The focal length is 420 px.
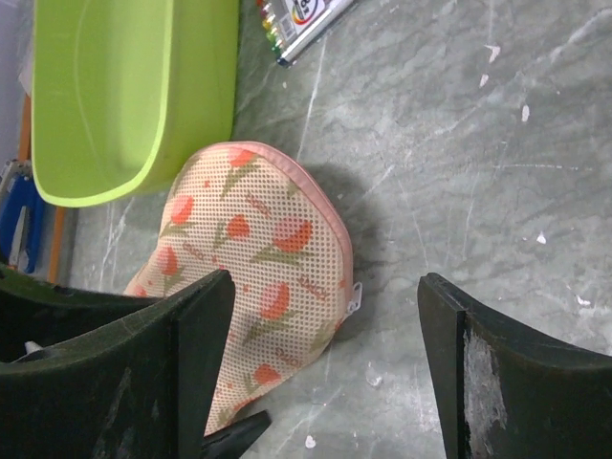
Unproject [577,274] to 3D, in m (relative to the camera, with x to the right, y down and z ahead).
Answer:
(0.134, 0.022, 0.193)

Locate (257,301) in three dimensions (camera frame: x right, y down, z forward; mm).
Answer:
(-32, 48, 281)

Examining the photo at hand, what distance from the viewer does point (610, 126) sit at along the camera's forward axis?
0.185 metres

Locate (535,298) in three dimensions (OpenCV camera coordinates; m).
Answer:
(0.119, 0.036, 0.205)

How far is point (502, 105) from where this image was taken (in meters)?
0.219

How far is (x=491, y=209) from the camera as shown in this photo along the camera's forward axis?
0.222 meters

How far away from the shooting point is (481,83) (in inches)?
8.92

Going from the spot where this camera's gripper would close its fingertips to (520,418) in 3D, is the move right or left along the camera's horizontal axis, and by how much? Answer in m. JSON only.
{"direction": "right", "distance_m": 0.026}

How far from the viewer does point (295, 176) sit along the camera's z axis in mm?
262

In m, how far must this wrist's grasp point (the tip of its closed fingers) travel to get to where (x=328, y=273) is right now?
0.107

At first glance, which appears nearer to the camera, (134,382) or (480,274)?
(134,382)

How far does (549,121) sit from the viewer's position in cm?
20.3

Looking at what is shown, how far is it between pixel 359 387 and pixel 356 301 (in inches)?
2.28

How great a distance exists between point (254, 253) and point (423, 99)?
147 mm

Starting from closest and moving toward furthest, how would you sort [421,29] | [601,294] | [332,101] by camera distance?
[601,294] < [421,29] < [332,101]

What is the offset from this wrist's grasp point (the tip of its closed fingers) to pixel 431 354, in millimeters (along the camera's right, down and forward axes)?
(31, 19, -27)

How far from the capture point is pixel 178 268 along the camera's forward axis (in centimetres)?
33.3

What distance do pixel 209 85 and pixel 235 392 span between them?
9.12 inches

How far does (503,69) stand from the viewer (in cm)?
21.9

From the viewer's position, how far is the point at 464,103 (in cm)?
23.3

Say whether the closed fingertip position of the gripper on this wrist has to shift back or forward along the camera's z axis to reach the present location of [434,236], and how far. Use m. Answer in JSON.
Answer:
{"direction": "forward", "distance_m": 0.094}

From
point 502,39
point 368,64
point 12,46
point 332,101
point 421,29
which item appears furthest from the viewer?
point 12,46

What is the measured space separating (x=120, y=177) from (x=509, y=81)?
43.3 centimetres

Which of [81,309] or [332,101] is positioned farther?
[332,101]

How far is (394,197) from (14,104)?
33.09 inches

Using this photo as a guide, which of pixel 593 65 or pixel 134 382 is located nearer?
pixel 134 382

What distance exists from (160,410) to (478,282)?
0.609 feet
